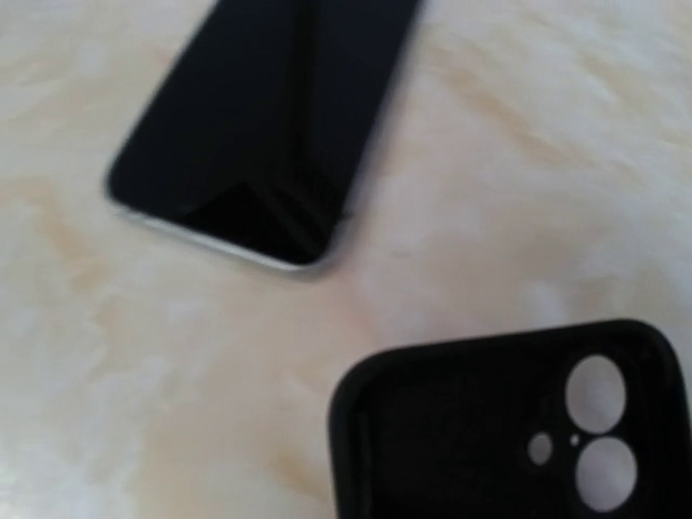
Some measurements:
Looking through the camera, the surface at column 283, row 415 is about 14 cm away.
The camera depth at the surface at column 195, row 200 is 15 cm.
Ranking the surface at column 526, row 105 and the surface at column 229, row 284 by depth, the farther comes out as the surface at column 526, row 105.
The estimated distance from the surface at column 196, row 237 to the surface at column 195, row 200 is 1 cm.
The depth of the surface at column 132, row 397 is 14 cm.
The estimated depth of the surface at column 77, row 141 from the camera is 17 cm.
